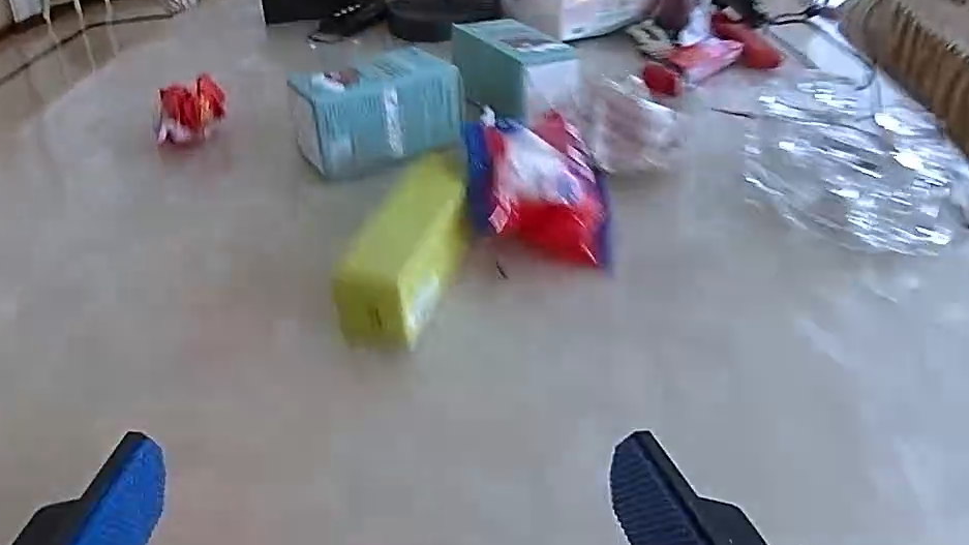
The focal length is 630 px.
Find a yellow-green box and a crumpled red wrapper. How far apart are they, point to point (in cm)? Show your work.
Yellow-green box: pixel (402, 265), depth ≈ 22.9 cm
Crumpled red wrapper: pixel (192, 108), depth ≈ 37.7 cm
Gap across the image ≈ 16.3 cm
Depth gap = 37.7 − 22.9 = 14.8 cm
Distance = √(gap across the image² + depth gap²) = √(16.3² + 14.8²) = 22.0 cm
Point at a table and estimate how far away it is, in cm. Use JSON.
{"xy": [381, 522], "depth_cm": 17.6}
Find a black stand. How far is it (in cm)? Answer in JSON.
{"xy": [442, 4], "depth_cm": 54.5}
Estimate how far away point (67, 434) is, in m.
0.208
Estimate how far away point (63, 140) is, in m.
0.428
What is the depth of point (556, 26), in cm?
47.6
